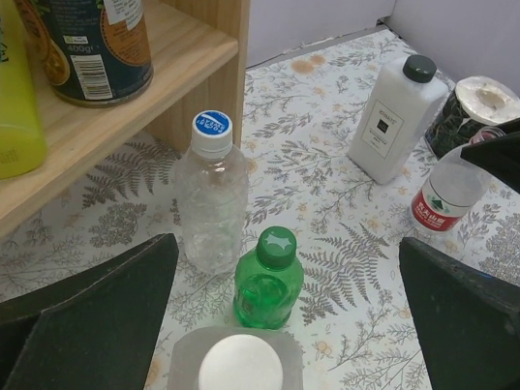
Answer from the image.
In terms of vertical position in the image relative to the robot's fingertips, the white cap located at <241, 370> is further down.
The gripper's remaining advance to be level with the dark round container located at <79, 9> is 0.135 meters.
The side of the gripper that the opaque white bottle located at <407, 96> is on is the right.
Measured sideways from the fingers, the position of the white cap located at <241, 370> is 0.021 meters left.
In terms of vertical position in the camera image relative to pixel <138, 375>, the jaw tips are further up.
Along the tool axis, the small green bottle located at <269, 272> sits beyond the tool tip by 0.064 meters.
